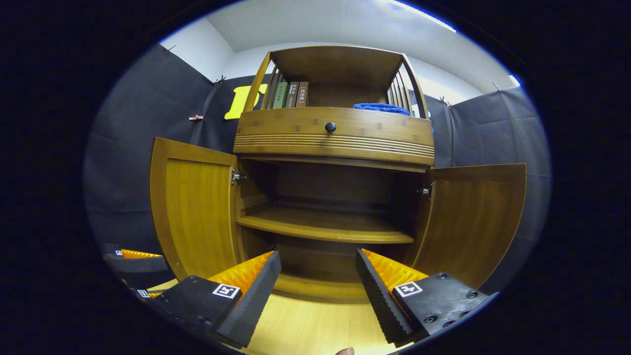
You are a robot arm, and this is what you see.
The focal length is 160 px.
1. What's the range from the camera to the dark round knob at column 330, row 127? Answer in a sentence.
The camera sees the dark round knob at column 330, row 127 at a depth of 13.7 inches.
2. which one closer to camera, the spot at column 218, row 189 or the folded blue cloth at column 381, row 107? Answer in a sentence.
Weighing the spot at column 218, row 189 against the folded blue cloth at column 381, row 107 for camera distance, the nearer is the spot at column 218, row 189.
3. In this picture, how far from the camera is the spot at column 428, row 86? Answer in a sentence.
Looking through the camera, the spot at column 428, row 86 is about 34.2 inches away.
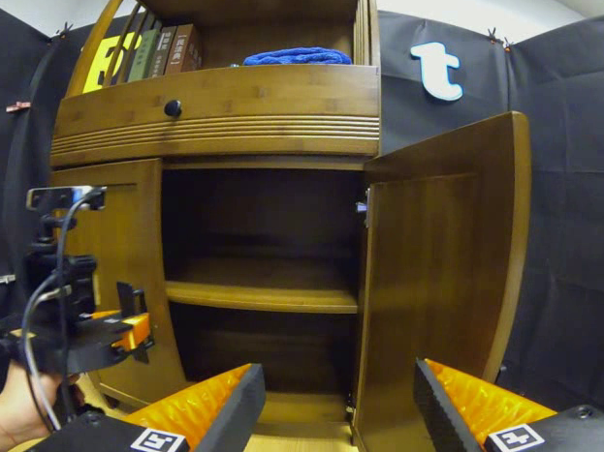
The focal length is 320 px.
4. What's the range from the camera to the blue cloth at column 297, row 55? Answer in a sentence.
The camera sees the blue cloth at column 297, row 55 at a depth of 18.3 inches.
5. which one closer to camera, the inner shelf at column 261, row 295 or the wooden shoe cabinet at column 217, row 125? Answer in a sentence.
Weighing the inner shelf at column 261, row 295 against the wooden shoe cabinet at column 217, row 125 for camera distance, the nearer is the wooden shoe cabinet.
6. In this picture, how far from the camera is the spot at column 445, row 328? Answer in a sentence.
Looking through the camera, the spot at column 445, row 328 is about 7.2 inches away.
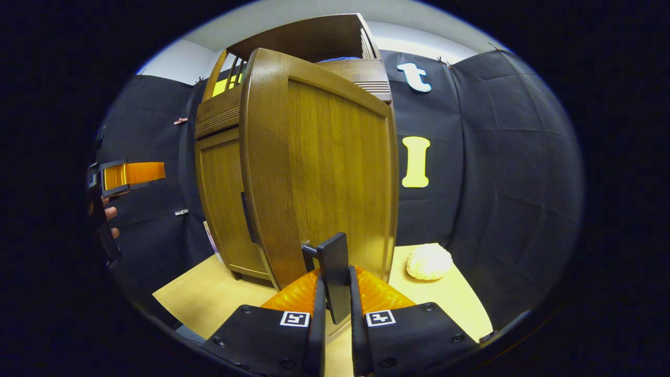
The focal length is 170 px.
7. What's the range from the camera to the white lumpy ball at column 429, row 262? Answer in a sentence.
The camera sees the white lumpy ball at column 429, row 262 at a depth of 19.0 inches.
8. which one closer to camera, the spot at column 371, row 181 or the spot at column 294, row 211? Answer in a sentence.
Weighing the spot at column 371, row 181 against the spot at column 294, row 211 for camera distance, the nearer is the spot at column 294, row 211.
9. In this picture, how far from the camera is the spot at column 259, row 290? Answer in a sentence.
Looking through the camera, the spot at column 259, row 290 is about 19.1 inches away.
